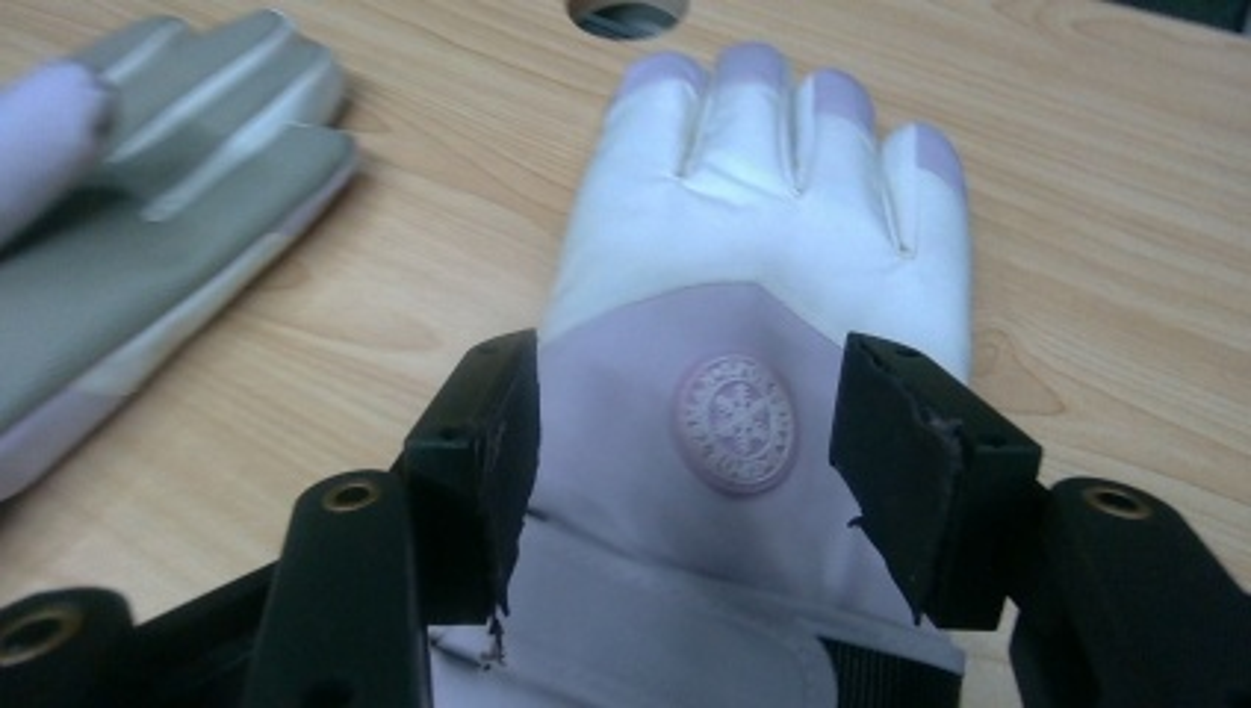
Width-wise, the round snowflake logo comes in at 1.0 inches.
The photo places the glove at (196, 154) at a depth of 7.6 inches.
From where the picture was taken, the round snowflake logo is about 5.2 inches away.
